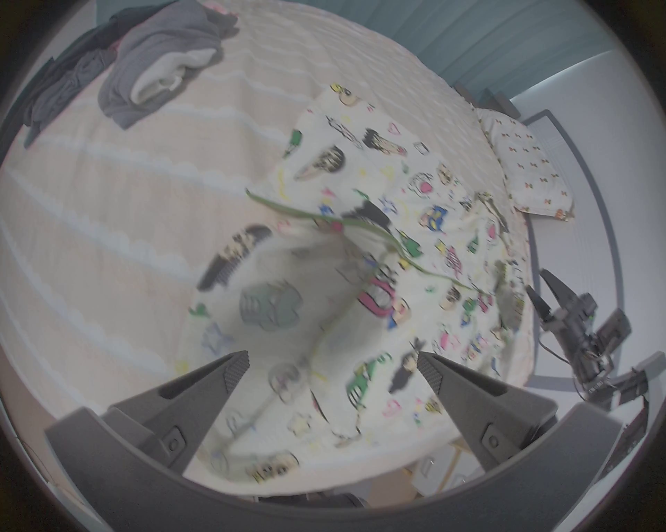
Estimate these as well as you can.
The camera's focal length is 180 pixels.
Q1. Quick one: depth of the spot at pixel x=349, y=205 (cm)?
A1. Maybe 15.0 cm.

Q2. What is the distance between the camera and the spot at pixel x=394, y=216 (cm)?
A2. The camera is 18.7 cm from the spot at pixel x=394, y=216.

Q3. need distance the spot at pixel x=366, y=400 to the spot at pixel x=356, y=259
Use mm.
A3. 134 mm

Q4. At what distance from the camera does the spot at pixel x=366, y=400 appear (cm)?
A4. Looks like 14.3 cm.

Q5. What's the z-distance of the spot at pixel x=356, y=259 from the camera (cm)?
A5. The depth is 16.0 cm.

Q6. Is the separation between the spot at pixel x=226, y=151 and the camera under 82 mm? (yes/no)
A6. no

